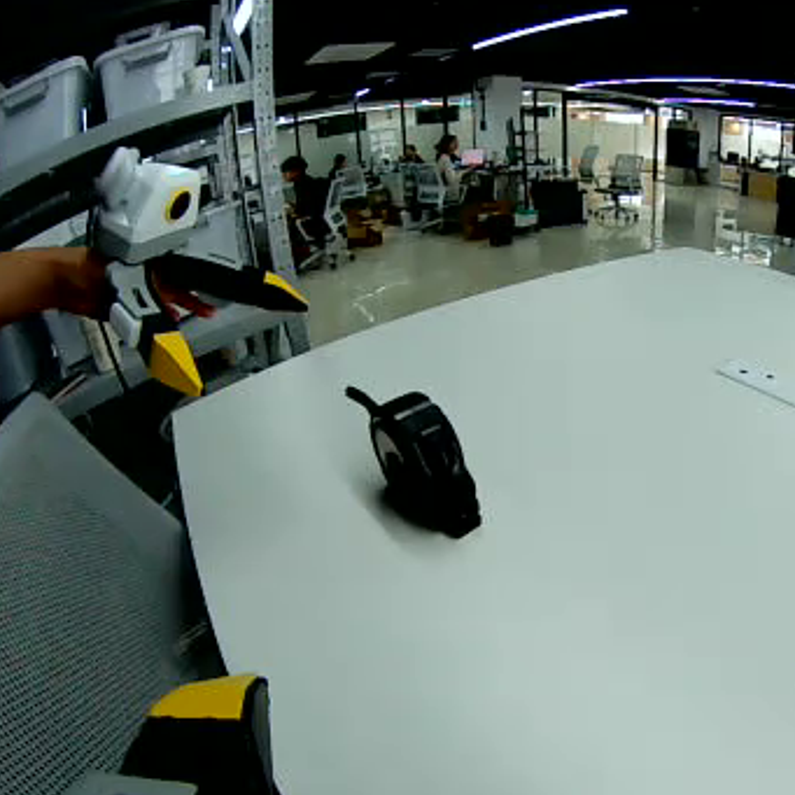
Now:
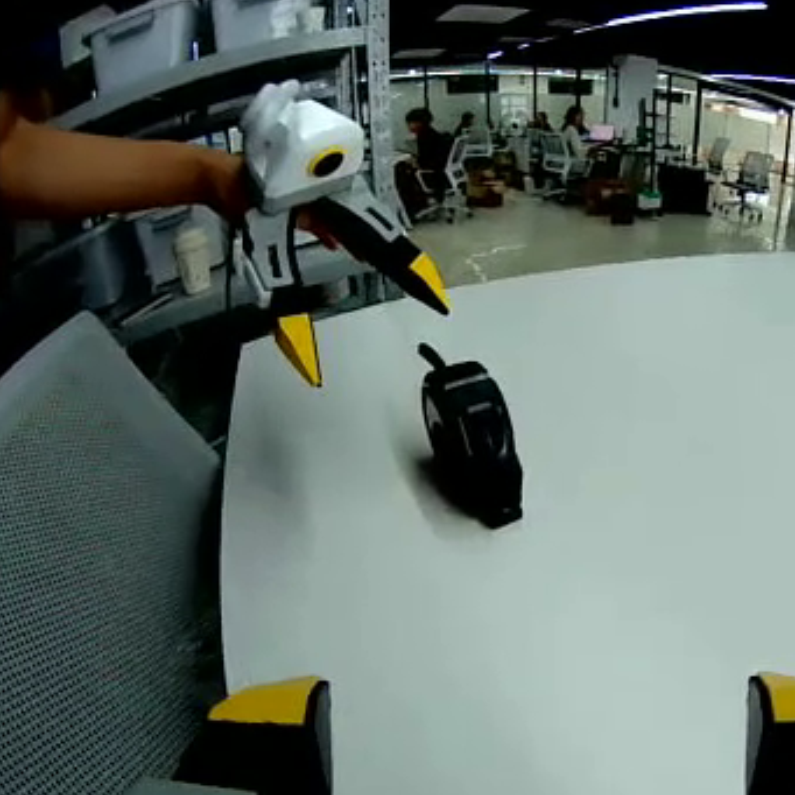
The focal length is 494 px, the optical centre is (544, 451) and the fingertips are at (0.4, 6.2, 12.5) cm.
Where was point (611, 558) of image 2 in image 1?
[568, 546]
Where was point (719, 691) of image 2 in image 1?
[699, 668]
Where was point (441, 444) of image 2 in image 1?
[395, 471]
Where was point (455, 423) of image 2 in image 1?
[411, 448]
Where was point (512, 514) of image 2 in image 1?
[471, 521]
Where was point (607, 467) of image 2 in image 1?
[546, 470]
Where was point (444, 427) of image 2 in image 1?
[399, 454]
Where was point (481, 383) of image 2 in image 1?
[427, 410]
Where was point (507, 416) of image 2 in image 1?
[454, 435]
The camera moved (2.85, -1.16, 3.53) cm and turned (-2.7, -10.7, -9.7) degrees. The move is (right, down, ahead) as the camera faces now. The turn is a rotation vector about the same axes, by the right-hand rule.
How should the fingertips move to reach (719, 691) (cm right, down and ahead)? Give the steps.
In image 1: (699, 668)
Lens distortion: too large to triangulate
Depth ≈ 23.1 cm
Right of the camera ≈ 9.4 cm
Down from the camera ≈ 12.9 cm
From the fingertips = (right, down, depth) − fingertips = (9.4, 12.9, 23.1) − (0.4, 6.2, 12.5) = (9.0, 6.7, 10.6) cm
Between the fingers? no
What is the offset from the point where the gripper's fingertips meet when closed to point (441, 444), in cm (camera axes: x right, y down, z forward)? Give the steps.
In image 1: (395, 471)
Lens distortion: too large to triangulate
Depth ≈ 33.9 cm
Right of the camera = (x − centre x) × depth / focal length = (441 − 544) × 33.9 / 494 = -7.1 cm
Down from the camera = (y − centre y) × depth / focal length = (444 − 451) × 33.9 / 494 = -0.5 cm
From the fingertips = (right, down, depth) − fingertips = (-7.1, -0.5, 33.9) − (0.4, 6.2, 12.5) = (-7.5, -6.7, 21.4) cm
Between the fingers? no
